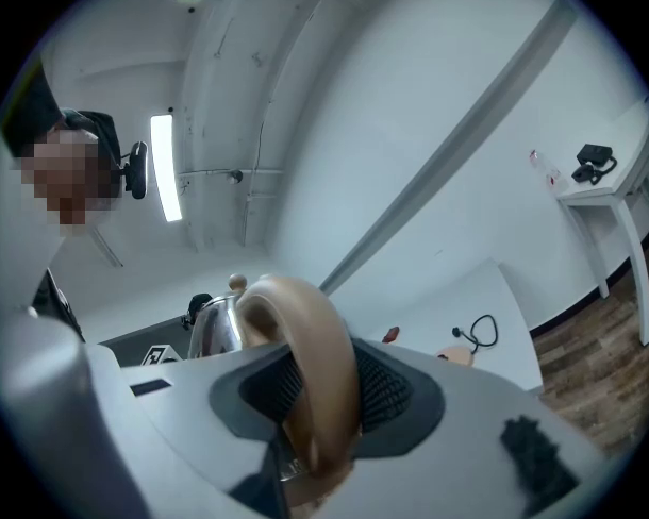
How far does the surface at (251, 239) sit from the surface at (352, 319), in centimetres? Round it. 243cm.
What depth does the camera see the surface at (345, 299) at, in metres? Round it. 2.03m.
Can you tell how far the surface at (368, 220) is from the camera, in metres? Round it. 1.29m.
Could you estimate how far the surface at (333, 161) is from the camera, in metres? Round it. 1.40m.
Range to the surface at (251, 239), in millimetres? 3082mm.
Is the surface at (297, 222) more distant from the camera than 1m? Yep.
